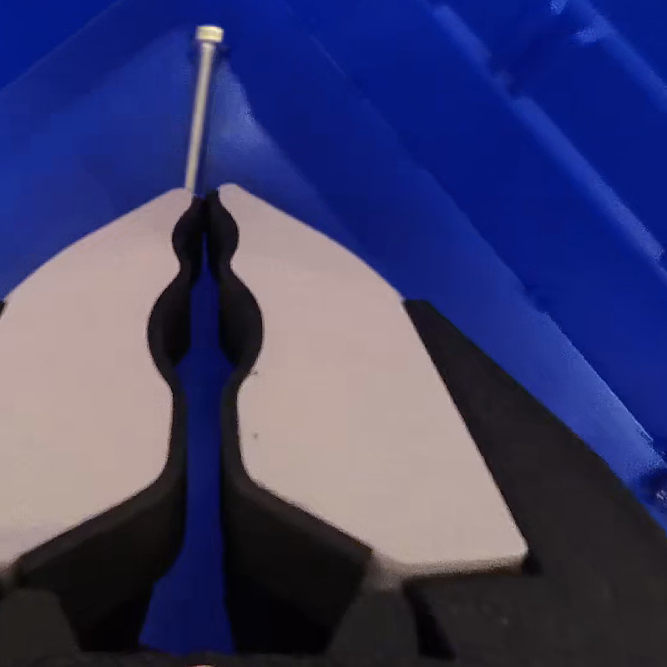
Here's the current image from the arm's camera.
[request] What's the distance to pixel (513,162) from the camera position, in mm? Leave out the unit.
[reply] 144
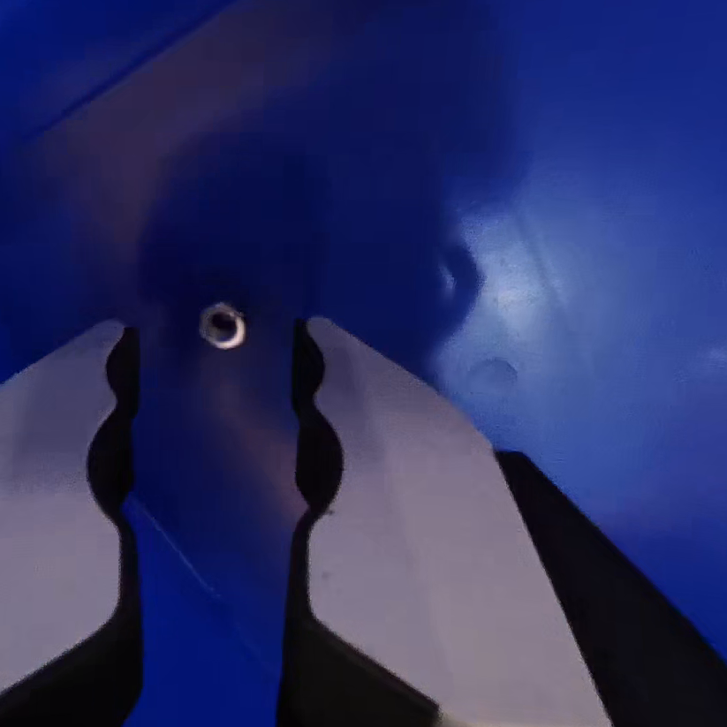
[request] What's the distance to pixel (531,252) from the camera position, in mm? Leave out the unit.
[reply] 142
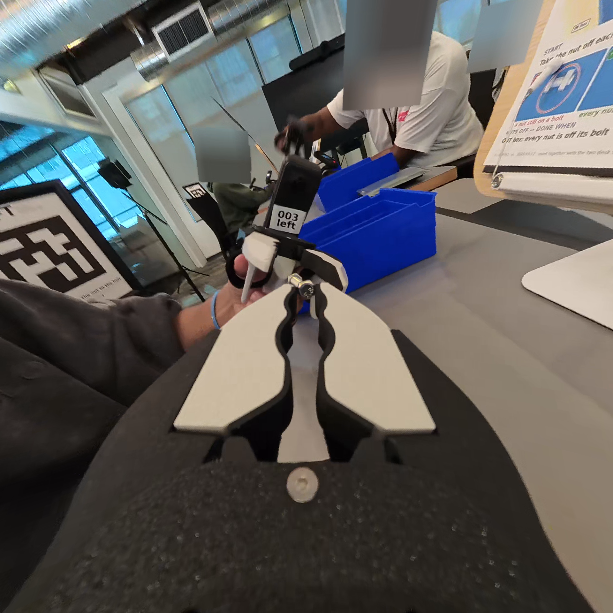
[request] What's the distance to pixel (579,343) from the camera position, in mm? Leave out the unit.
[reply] 224
